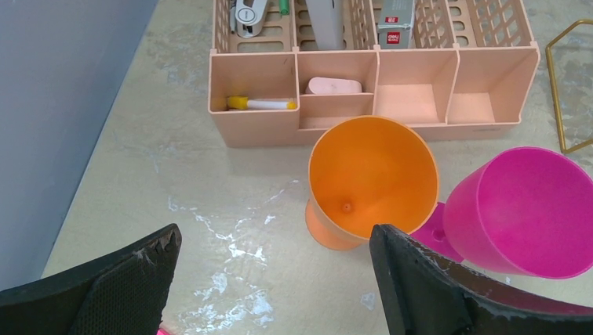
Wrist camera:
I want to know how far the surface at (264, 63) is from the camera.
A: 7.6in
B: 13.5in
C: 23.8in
B
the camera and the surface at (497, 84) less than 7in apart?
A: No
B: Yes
A
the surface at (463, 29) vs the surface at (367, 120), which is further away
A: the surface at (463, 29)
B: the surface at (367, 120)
A
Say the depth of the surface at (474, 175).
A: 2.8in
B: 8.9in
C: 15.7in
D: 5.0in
B
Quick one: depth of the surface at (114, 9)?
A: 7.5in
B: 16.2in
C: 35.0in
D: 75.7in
B
